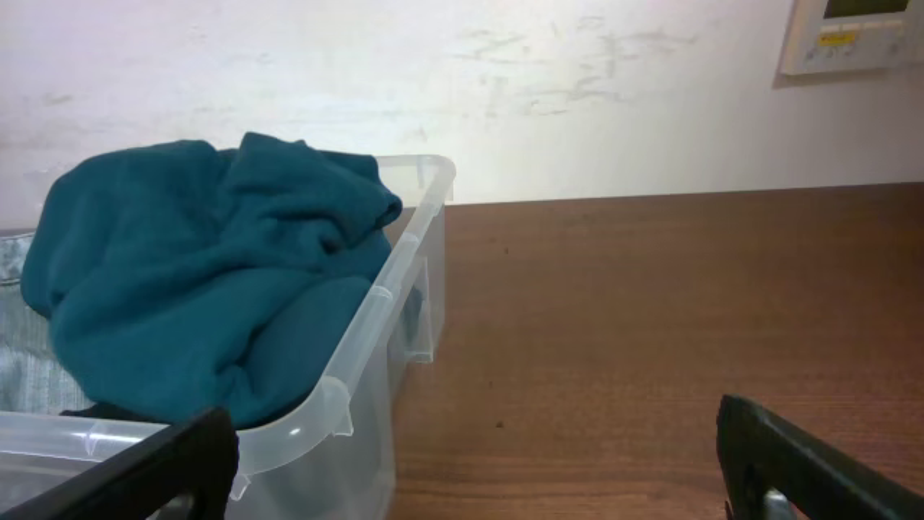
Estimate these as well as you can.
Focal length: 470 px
fingertip advance needed to reach the container @ (x=315, y=468) (metres):
0.057
forward gap from the jaw tips along the gripper's pointing direction to the teal garment @ (x=210, y=252) (metres):
0.136
lateral correction for the container @ (x=315, y=468) (metres):
left: 0.055
